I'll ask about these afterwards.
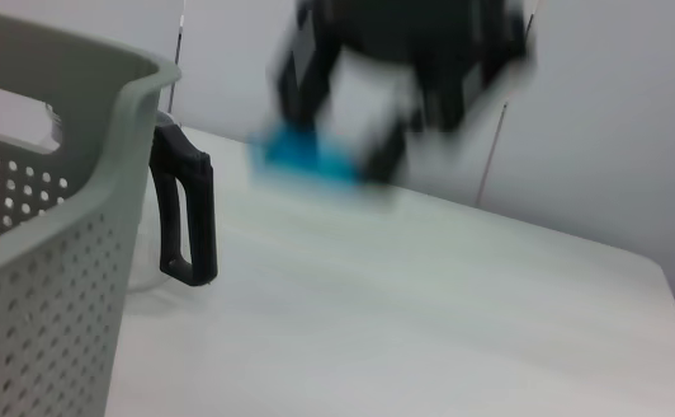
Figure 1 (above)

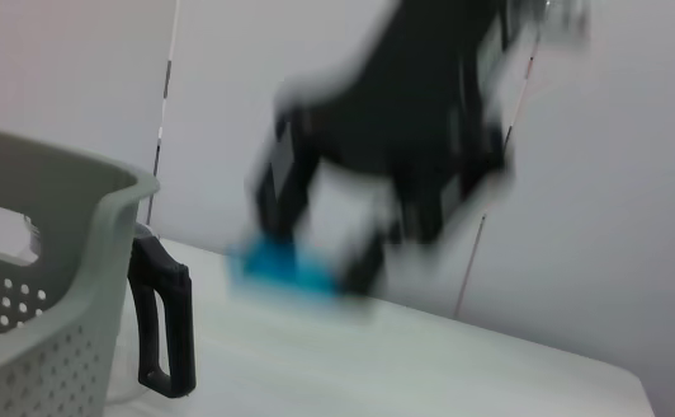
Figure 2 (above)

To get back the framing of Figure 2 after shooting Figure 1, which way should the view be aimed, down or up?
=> up
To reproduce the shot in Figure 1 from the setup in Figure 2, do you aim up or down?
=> down
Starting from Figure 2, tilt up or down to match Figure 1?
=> down
